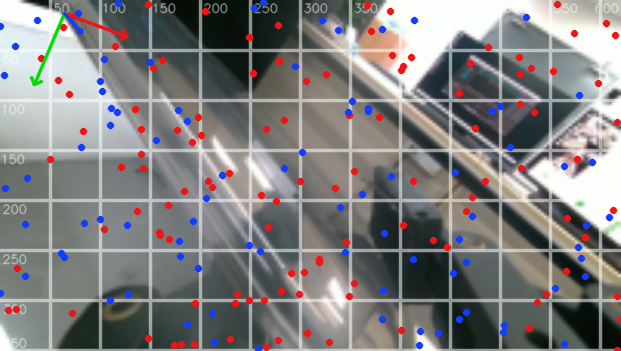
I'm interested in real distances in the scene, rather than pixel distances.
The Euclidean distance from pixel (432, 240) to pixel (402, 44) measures 3.9 metres.
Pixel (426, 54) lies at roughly 3.7 metres from the camera.
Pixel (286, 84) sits 1.6 metres from the camera.
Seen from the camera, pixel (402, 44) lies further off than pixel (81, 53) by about 3.2 metres.
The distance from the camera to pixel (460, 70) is 1.5 metres.
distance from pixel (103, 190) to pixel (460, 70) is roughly 1.6 metres
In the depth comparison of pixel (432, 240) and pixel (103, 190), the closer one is pixel (432, 240).
